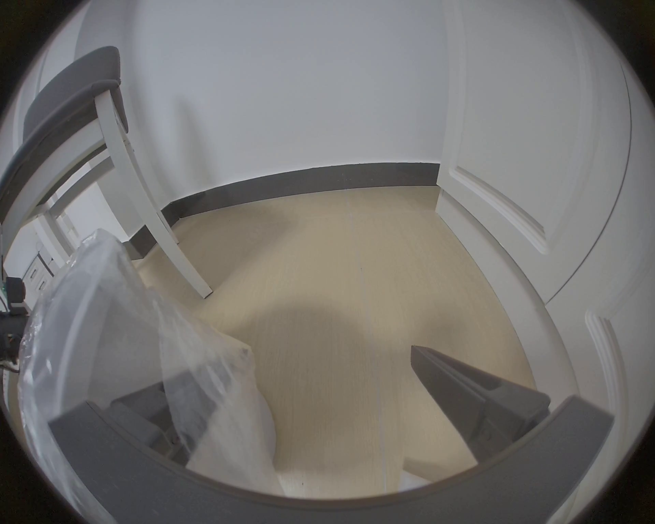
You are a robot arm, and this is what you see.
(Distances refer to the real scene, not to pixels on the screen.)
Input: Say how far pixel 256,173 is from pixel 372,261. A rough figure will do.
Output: roughly 22 inches
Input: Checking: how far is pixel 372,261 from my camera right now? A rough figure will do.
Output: roughly 14 inches
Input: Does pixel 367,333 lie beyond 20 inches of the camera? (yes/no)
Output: no
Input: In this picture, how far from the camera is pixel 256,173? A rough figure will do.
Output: roughly 23 inches
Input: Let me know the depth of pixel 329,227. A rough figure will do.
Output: roughly 18 inches
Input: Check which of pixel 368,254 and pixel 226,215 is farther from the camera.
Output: pixel 226,215
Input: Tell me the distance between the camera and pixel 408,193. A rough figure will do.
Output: roughly 23 inches
